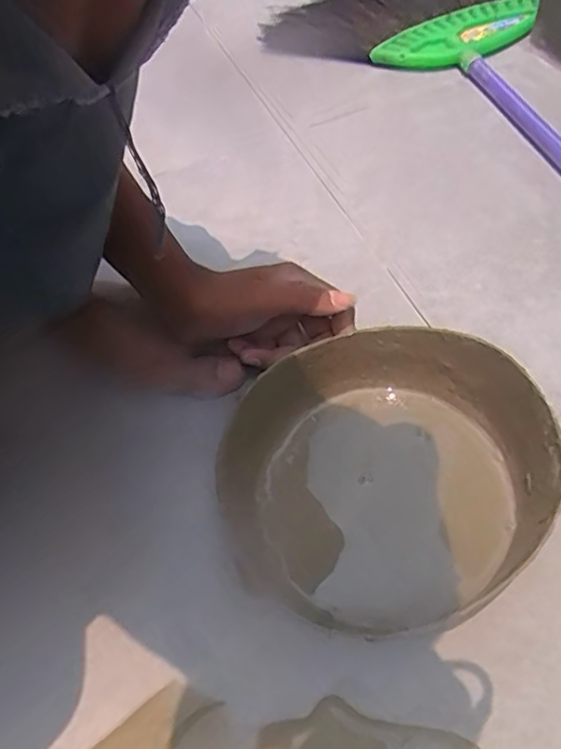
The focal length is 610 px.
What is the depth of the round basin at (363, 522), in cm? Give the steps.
Edge pixels: (215, 478), (560, 478)
Actual size: about 21.2 cm
Size in the image = 560 - 215 = 345 px
Depth = focal length * actual size / size in the image = 610 * 21.2 / 345 = 37.5 cm
